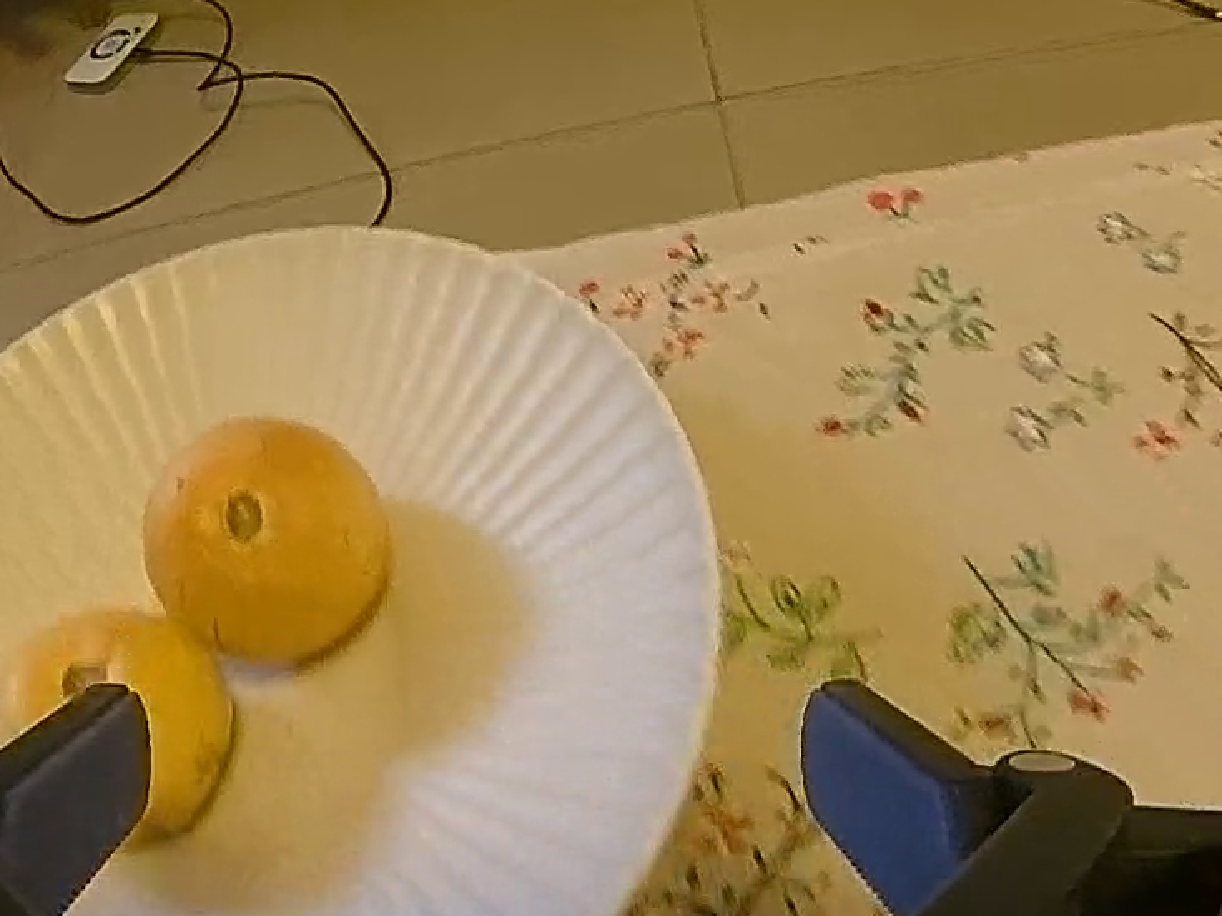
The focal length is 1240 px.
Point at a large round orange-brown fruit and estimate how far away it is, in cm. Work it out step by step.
Pixel: (268, 542)
Opposite edges: (179, 453), (355, 628)
Size in pixels = √((355 - 179)² + (628 - 453)²) = 248 px
Real size ≈ 5.1 cm
Distance = focal length × real size / size in pixels = 1240 × 5.1 / 248 = 25.5 cm
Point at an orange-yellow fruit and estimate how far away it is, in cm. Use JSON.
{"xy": [195, 758], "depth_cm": 23.5}
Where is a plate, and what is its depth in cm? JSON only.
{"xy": [434, 820], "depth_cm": 22.6}
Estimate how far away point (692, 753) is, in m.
0.193
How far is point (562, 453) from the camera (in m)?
0.249
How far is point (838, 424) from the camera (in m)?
0.265
